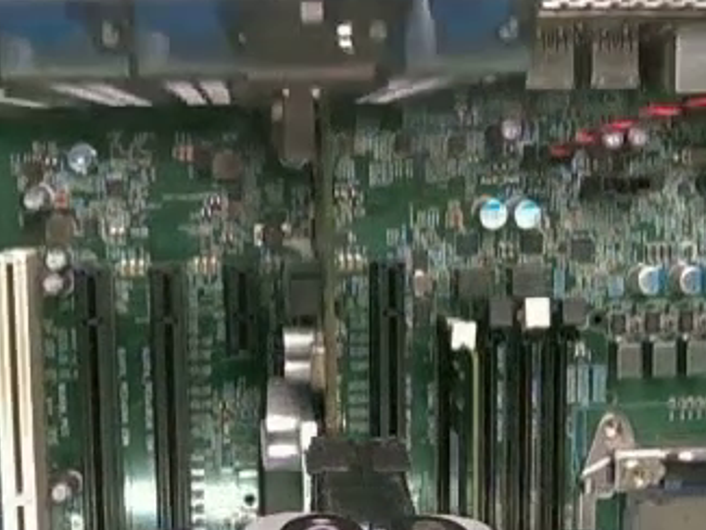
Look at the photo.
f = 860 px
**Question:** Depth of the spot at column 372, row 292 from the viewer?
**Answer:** Close to 9.7 inches.

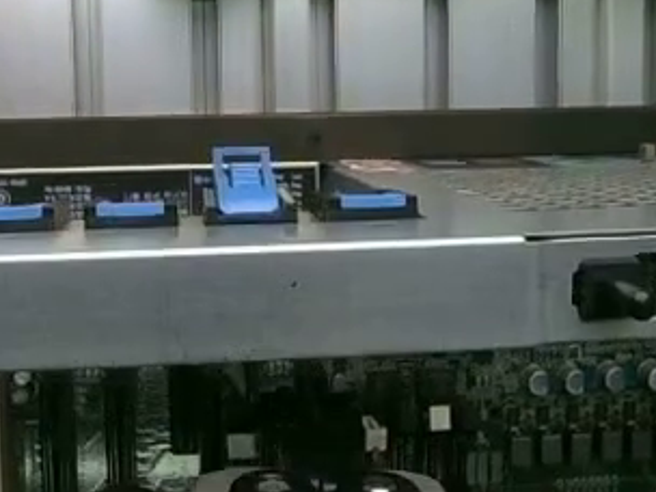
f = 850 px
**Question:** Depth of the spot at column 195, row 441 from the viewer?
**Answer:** Close to 11.1 inches.

